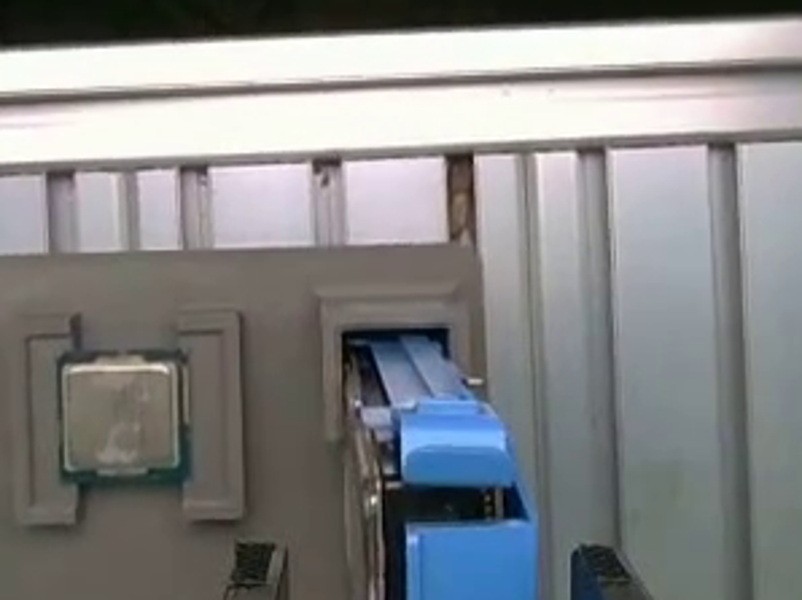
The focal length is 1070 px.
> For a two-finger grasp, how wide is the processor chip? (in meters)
0.036 m
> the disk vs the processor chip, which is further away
the processor chip
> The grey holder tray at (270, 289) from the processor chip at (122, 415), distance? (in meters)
0.054 m
